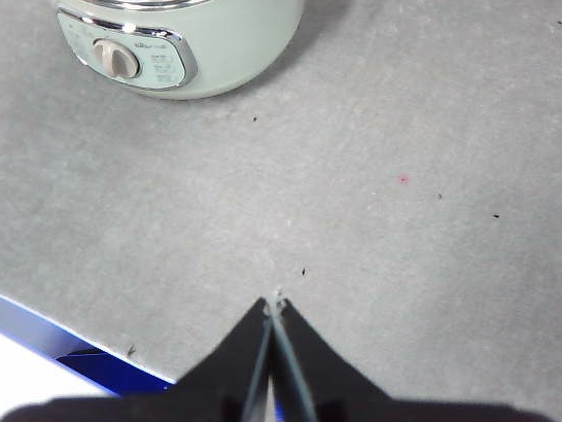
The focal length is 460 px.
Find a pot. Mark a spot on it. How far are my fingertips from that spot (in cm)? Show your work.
Where the fingertips would meet: pixel (280, 330), depth: about 12.3 cm
Pot: pixel (181, 39), depth: about 37.7 cm
Forward = object depth - fingertip depth = 37.7 - 12.3 = 25.4 cm
Right of the fingertips: about -7.8 cm
Down from the fingertips: about -17.5 cm
Straight-line distance = sqrt(forward^2 + right^2 + down^2) = sqrt(25.4^2 + (-7.8)^2 + (-17.5)^2) = 31.8 cm
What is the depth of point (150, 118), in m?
0.474
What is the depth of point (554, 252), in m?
0.416
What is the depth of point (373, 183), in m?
0.444
